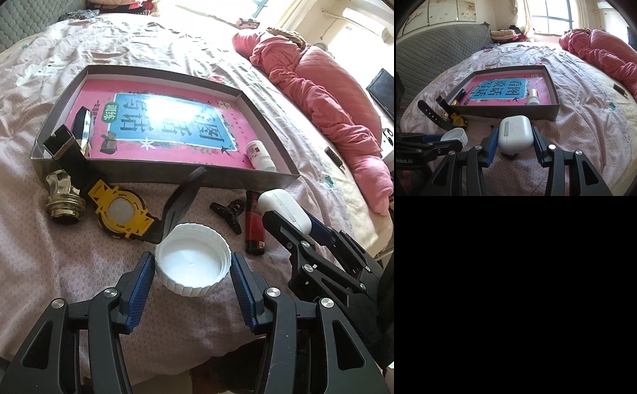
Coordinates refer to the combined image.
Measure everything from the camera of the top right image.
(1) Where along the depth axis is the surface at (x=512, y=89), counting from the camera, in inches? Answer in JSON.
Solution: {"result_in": 10.2}
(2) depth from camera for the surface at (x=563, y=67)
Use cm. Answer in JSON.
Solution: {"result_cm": 37.7}
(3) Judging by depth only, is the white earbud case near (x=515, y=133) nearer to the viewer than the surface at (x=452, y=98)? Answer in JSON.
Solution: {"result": true}
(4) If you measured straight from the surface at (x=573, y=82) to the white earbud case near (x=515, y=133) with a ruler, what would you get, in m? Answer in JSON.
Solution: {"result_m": 0.287}
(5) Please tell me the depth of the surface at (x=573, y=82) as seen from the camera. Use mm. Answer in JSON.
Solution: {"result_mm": 272}
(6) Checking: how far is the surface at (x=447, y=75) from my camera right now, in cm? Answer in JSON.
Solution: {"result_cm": 47.2}
